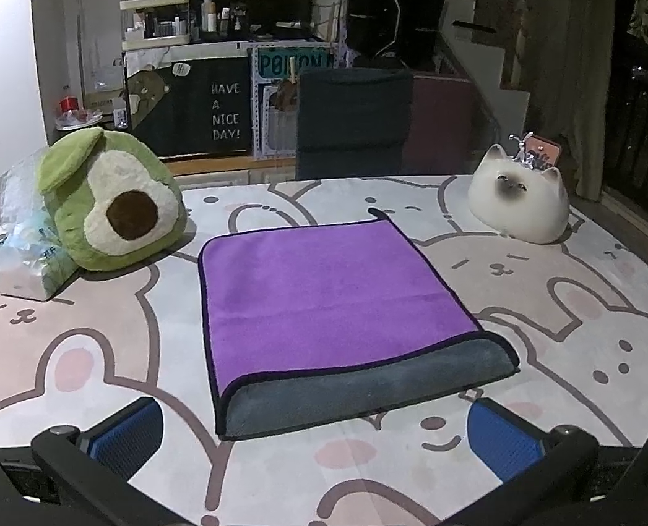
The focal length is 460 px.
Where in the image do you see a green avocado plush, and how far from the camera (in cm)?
[109,208], 52.3 cm

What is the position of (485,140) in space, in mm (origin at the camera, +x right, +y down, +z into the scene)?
(949, -730, 2547)

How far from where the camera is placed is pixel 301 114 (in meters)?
1.337

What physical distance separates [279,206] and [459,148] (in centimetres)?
182.6

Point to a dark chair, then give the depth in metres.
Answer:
(354, 122), 1.407 metres

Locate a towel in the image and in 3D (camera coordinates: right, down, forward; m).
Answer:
[335,301], at (0.013, 0.043, 0.523)

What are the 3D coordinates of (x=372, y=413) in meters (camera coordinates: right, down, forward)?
(0.044, 0.133, 0.394)

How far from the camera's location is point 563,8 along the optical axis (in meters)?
2.498

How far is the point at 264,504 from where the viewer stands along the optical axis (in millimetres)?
311

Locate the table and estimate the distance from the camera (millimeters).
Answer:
(7,338), 436 millimeters

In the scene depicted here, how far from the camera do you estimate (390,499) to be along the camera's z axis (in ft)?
1.046

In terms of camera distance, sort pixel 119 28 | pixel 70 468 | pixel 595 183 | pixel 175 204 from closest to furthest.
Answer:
pixel 70 468
pixel 175 204
pixel 119 28
pixel 595 183

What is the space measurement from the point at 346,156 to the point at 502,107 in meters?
1.481

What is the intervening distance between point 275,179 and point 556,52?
2.154m

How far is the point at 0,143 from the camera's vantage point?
5.957 feet

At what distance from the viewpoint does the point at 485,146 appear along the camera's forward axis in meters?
2.573

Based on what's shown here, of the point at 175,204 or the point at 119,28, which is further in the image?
the point at 119,28

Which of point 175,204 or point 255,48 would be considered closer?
point 175,204

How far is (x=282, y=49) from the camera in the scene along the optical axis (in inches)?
80.46

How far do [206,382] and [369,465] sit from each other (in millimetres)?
170

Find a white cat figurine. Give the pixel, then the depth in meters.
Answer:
(518, 202), 0.663 meters

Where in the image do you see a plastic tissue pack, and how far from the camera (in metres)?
(26, 245), 0.471 metres

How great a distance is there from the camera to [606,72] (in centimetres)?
246.7
